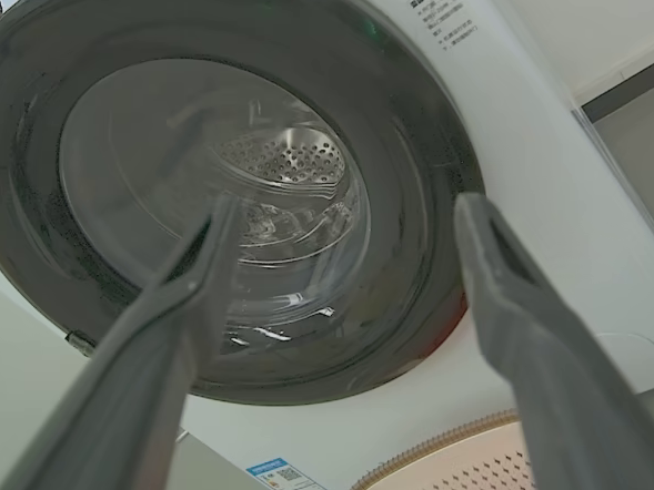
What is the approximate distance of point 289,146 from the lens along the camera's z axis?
0.54 metres

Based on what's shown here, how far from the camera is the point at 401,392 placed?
2.157ft

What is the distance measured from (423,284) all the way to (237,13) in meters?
0.28

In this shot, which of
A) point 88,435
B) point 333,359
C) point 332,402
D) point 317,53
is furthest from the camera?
point 332,402

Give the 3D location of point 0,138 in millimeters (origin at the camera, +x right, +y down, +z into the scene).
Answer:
(-286, -94, 475)

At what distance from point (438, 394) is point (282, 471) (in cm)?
28.3

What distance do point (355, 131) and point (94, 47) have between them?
0.21 meters

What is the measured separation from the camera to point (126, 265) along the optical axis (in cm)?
61.5

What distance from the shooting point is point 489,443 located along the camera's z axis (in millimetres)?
589

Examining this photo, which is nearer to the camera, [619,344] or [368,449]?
[619,344]

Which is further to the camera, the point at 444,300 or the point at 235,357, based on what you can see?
the point at 235,357

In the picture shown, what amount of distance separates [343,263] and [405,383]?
0.18 m

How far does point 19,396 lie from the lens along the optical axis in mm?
1300

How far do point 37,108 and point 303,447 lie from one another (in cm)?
52.7

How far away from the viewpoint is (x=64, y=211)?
1.826ft

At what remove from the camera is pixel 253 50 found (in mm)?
394

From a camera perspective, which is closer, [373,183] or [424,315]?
[373,183]

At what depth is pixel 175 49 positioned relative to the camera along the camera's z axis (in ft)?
1.33

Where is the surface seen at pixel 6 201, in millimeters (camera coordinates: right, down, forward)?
(-306, -42, 524)

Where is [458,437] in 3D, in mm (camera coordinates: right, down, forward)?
(135, 200, 596)

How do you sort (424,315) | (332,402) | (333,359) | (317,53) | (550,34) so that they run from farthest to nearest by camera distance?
(550,34), (332,402), (333,359), (424,315), (317,53)

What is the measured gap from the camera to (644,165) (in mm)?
874

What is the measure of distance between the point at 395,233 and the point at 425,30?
0.17m
